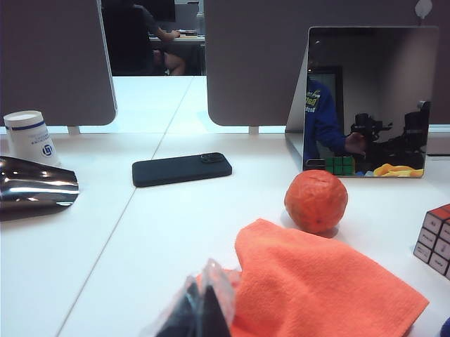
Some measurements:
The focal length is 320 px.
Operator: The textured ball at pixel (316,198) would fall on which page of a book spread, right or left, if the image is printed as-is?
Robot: right
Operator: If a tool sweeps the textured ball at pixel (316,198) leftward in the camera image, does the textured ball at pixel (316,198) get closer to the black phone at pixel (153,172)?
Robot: yes
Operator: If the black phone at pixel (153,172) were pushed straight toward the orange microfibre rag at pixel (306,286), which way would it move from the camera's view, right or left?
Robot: right
